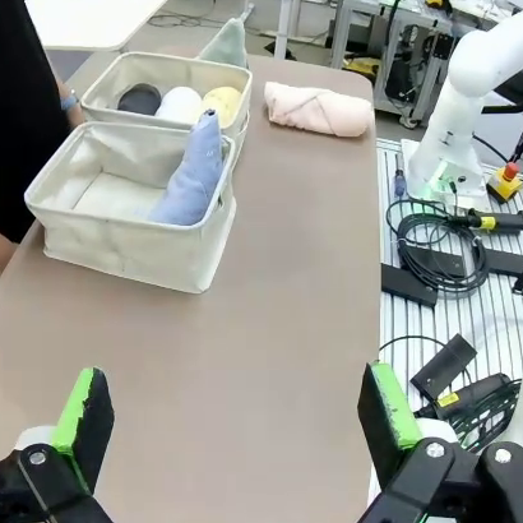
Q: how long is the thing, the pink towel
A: about 23.8 centimeters
